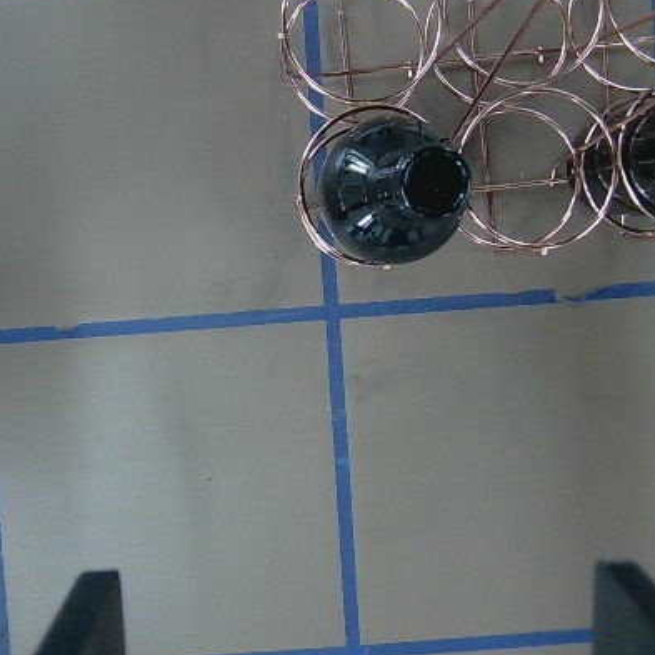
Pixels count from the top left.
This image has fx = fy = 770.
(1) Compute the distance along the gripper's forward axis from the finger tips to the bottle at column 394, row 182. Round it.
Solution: around 13 cm
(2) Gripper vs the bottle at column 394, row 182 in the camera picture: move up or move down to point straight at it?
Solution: up
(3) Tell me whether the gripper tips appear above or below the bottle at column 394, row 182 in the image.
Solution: below
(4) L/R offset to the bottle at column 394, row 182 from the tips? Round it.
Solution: right: 2 cm
